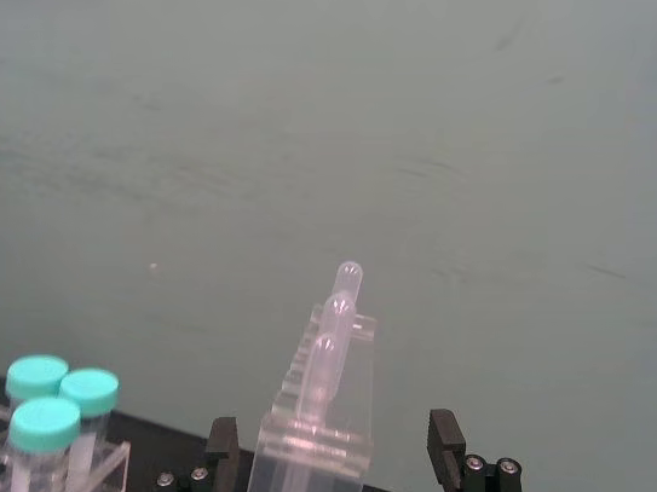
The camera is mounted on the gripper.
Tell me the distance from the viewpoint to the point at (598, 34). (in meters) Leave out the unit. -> 0.585
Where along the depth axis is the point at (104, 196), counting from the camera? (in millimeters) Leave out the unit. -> 712
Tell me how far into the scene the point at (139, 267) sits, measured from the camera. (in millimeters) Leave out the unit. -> 731
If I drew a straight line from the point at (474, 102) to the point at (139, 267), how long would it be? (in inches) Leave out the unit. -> 21.2
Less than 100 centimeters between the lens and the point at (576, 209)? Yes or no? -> Yes.
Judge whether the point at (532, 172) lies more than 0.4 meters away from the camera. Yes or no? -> Yes.
